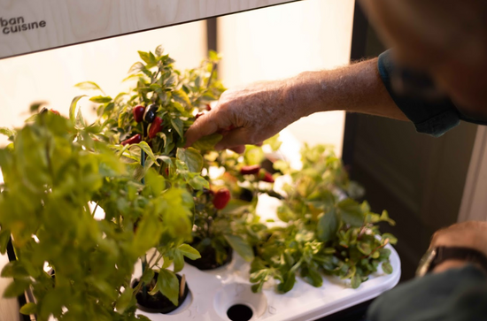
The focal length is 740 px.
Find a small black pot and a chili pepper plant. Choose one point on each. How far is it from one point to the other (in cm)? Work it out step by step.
Small black pot: pixel (158, 300), depth ~ 95.5 cm
Chili pepper plant: pixel (164, 151), depth ~ 91.0 cm
Gap across the image ~ 19.3 cm
Depth gap = 95.5 - 91.0 = 4.5 cm
Straight-line distance = sqrt(gap across the image**2 + depth gap**2) = sqrt(19.3**2 + 4.5**2) = 19.8 cm
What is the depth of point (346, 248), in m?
1.05
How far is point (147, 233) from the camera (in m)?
0.68
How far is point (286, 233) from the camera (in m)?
1.06
